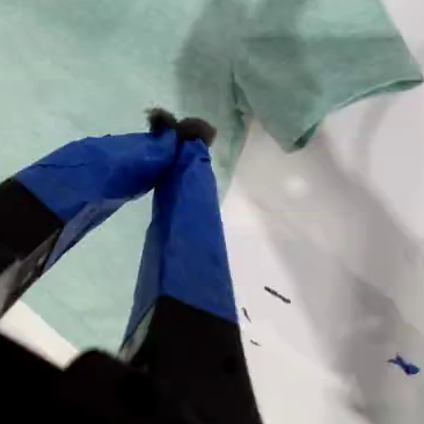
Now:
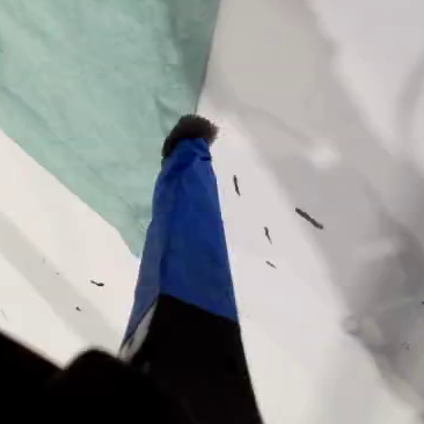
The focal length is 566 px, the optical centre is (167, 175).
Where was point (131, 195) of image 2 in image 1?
[125, 295]
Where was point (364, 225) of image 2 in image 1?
[324, 293]
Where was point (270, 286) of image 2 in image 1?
[259, 362]
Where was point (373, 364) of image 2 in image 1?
[363, 423]
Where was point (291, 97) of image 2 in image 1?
[241, 192]
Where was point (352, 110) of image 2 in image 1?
[291, 196]
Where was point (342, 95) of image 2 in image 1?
[280, 185]
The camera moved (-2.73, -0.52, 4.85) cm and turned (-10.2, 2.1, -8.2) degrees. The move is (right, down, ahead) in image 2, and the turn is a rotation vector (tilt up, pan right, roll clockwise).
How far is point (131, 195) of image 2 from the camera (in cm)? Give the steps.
Match in image 1: (125, 295)
Lens distortion: small
Without the rotation = (125, 295) rotated by (10.2, -2.1, 8.2) degrees = (96, 185)
Parallax in x = 96 − 131 = -35 px
Pixels from centre = 96 − 167 = -71 px
Depth = (focal length × move right − pixels from centre × move ahead) / parallax = (566 × (-2.73) − (-71) × 4.85) / (-35) = (-1545.18 − (-344.35)) / (-35) = -1200.83 / (-35) = 34.3 cm
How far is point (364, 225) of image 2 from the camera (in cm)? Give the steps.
Match in image 1: (324, 293)
Lens distortion: small
Without the rotation = (324, 293) rotated by (10.2, -2.1, 8.2) degrees = (288, 209)
Parallax in x = 288 − 364 = -76 px
Pixels from centre = 288 − 167 = 121 px
Depth = (focal length × move right − pixels from centre × move ahead) / parallax = (566 × (-2.73) − 121 × 4.85) / (-76) = (-1545.18 − 586.85) / (-76) = -2132.03 / (-76) = 28.1 cm
